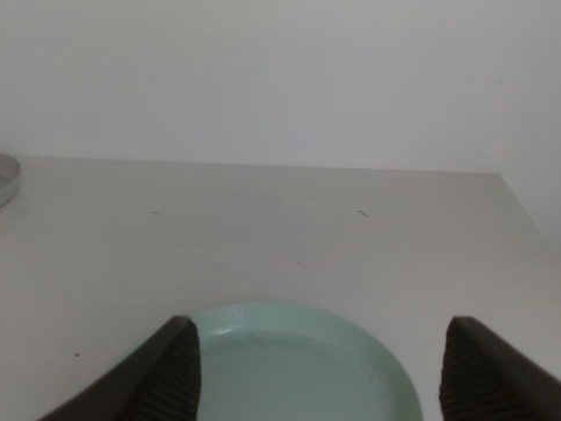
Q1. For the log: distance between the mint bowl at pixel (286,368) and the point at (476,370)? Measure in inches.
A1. about 10.0 in

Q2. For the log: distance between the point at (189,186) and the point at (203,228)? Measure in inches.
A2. about 4.2 in

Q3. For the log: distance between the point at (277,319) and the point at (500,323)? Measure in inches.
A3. about 6.5 in

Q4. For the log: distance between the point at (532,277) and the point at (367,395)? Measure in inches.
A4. about 8.2 in

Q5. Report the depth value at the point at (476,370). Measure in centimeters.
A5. about 9.9 cm

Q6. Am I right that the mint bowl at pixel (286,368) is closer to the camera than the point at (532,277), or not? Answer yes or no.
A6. yes

